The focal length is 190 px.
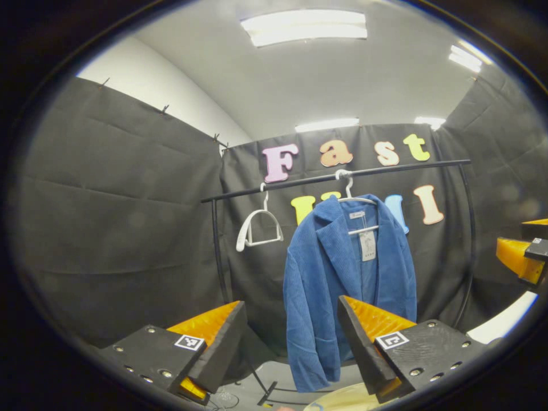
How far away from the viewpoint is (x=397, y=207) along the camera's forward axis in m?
0.97

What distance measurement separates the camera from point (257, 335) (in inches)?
39.85

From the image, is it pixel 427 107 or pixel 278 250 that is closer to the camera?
pixel 278 250

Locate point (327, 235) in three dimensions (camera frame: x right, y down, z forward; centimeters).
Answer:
(12.1, 7.7, 39.2)

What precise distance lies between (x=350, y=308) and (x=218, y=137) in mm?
1858

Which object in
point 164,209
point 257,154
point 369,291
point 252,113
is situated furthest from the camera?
point 252,113

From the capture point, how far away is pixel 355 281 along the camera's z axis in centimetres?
36.3

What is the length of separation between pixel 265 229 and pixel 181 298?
0.74 metres

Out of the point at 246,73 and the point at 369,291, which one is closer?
the point at 369,291

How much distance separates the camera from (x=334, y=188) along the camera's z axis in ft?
3.77

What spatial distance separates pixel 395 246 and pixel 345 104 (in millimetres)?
2630

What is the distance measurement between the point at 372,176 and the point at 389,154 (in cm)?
25.2

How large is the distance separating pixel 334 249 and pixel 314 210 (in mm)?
116

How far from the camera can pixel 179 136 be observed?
3.763 ft

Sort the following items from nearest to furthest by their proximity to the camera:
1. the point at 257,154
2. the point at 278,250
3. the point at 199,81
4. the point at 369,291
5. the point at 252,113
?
the point at 369,291 < the point at 278,250 < the point at 257,154 < the point at 199,81 < the point at 252,113

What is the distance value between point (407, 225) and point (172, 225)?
4.661 ft

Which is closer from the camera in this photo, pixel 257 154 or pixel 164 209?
pixel 164 209

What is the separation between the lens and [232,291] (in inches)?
44.66

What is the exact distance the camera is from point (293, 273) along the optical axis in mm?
381

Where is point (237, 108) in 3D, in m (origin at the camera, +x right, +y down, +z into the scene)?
(-0.625, -1.767, 2.514)

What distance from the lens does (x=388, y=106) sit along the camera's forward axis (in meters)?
1.90

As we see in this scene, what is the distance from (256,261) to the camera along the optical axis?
1.14 m

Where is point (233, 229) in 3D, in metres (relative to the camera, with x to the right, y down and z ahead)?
(-0.290, 0.195, 1.273)
